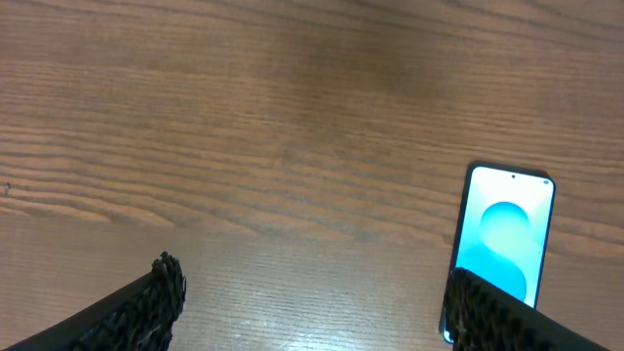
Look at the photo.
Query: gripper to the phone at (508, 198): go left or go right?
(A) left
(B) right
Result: (B) right
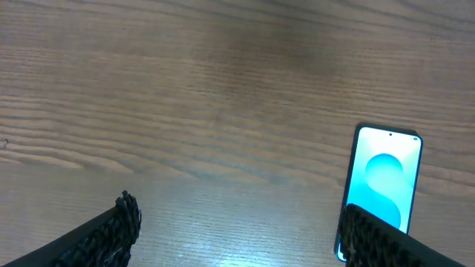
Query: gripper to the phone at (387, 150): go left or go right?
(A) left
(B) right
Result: (B) right
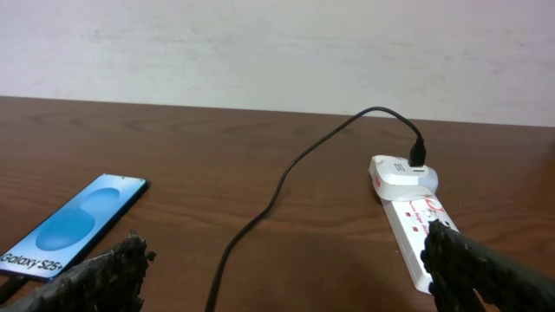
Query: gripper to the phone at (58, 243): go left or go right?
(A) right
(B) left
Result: (B) left
